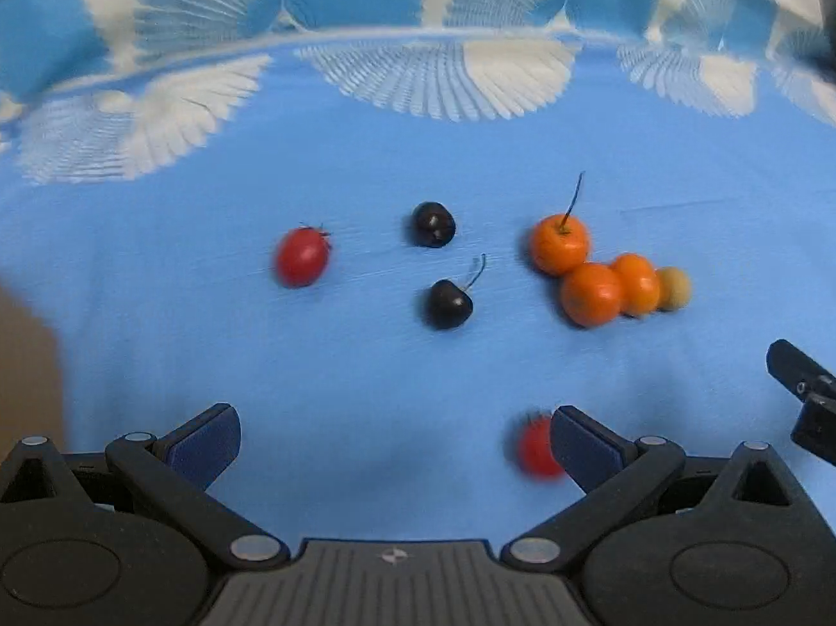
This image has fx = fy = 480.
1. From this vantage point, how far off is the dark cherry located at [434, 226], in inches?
I'd say 10.8in.
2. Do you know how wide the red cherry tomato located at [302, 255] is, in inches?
Somewhere near 1.1in.
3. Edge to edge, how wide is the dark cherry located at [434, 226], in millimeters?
Best guess: 25mm.
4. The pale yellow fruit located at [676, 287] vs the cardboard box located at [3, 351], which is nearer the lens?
The cardboard box sits closer.
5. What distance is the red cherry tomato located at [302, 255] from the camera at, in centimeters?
25.9cm, roughly.
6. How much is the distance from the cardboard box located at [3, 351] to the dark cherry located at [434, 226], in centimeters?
Roughly 27.0cm.
